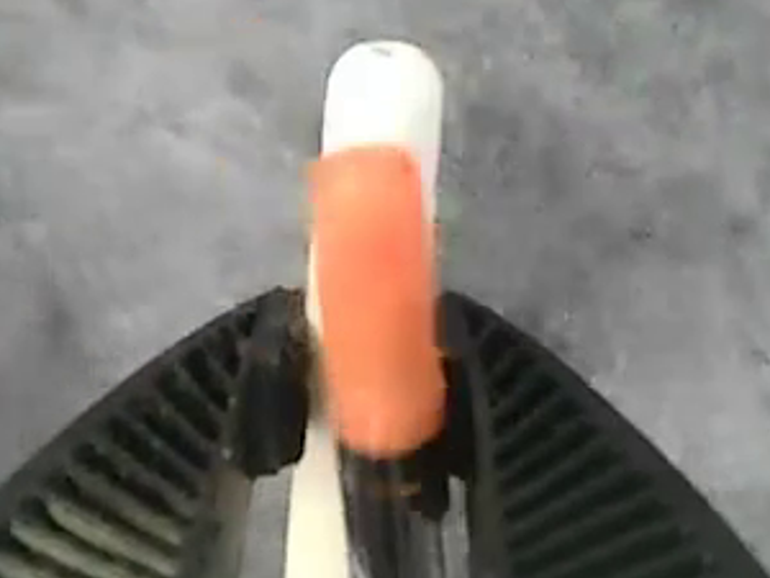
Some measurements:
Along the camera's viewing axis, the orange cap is 4 in out.
